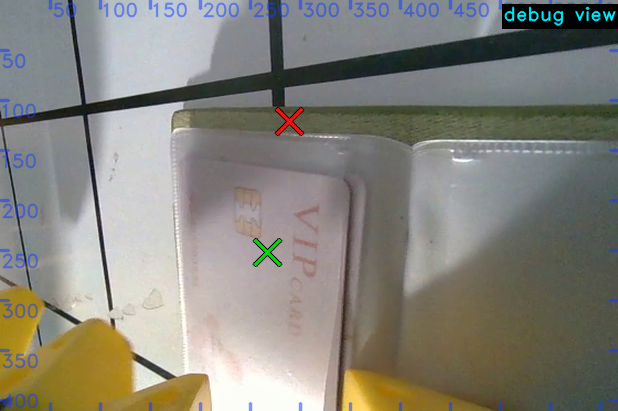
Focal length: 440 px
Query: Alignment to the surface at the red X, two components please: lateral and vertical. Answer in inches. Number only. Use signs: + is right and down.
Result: 0.1, -2.0
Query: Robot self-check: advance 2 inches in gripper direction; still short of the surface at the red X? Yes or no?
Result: no
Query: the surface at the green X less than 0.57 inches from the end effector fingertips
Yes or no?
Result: no
